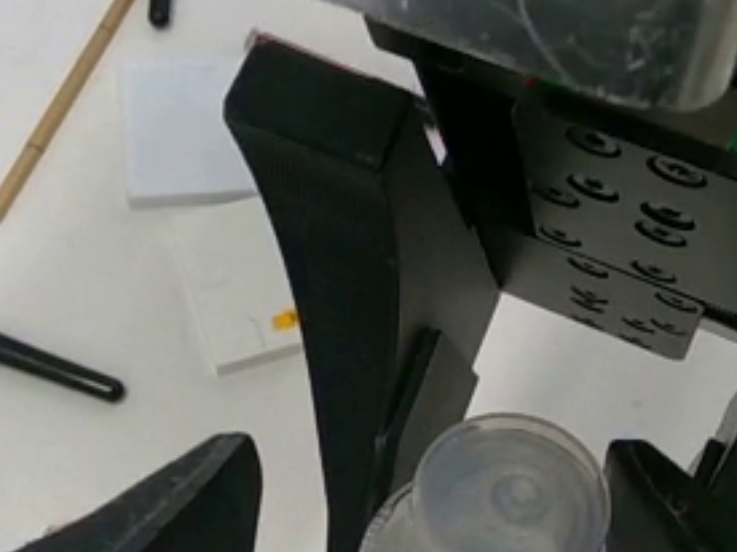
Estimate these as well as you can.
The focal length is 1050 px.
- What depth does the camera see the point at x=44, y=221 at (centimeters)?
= 49.4
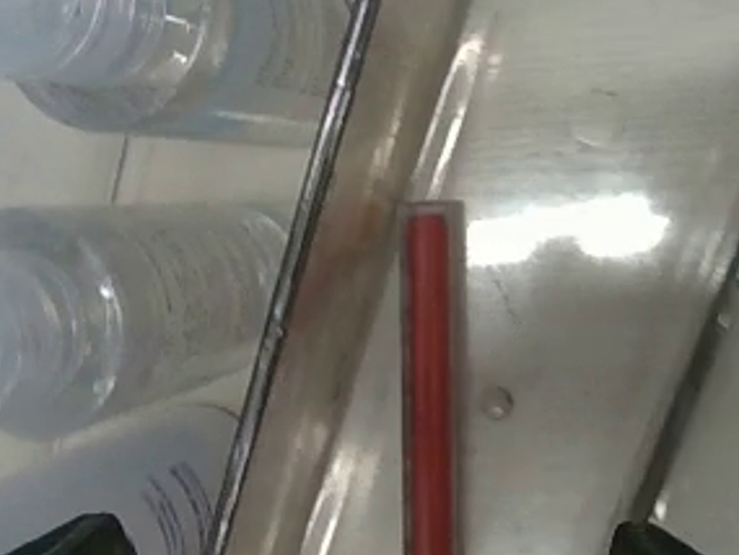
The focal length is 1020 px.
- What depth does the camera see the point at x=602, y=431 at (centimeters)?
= 23.9
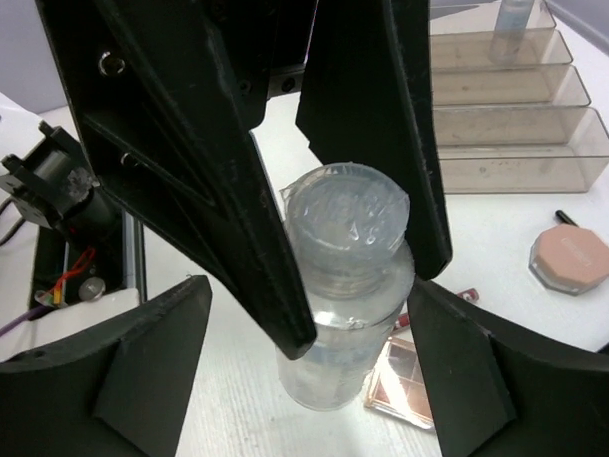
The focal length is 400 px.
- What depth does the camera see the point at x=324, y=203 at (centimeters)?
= 9.4
